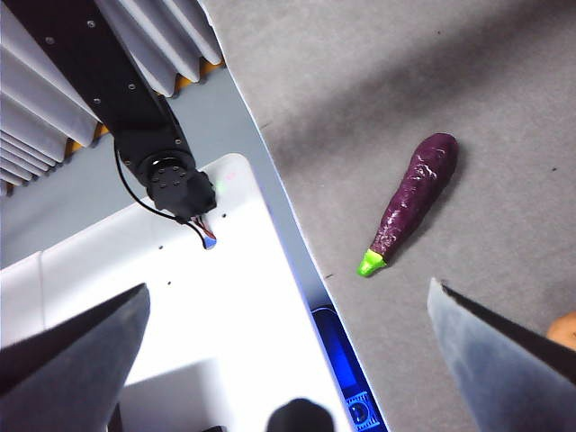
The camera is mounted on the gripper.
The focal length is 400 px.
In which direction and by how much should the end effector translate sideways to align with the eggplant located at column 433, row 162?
13.8 centimetres right
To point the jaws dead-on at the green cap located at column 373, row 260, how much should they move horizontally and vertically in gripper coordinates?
7.9 centimetres right and 11.7 centimetres down
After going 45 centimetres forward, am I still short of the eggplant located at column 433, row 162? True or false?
false
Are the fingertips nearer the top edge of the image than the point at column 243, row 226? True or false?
false
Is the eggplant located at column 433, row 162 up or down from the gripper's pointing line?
down
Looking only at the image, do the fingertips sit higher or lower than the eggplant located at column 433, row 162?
lower
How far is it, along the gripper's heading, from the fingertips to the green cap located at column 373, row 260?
24.5 centimetres
